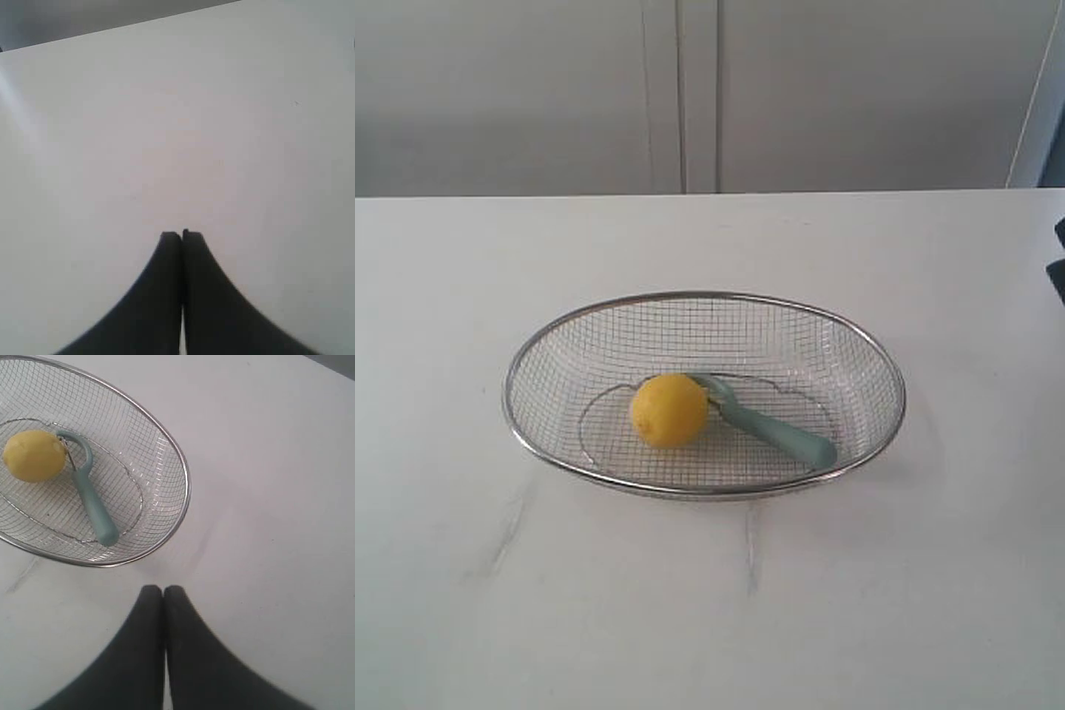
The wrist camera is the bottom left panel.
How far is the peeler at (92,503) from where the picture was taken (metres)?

~0.408 metres

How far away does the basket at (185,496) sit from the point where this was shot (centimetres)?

~38.5 centimetres

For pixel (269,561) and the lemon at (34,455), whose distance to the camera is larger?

pixel (269,561)

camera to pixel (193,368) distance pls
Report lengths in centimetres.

~54.0 centimetres

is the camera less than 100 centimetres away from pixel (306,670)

yes

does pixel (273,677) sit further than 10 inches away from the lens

yes

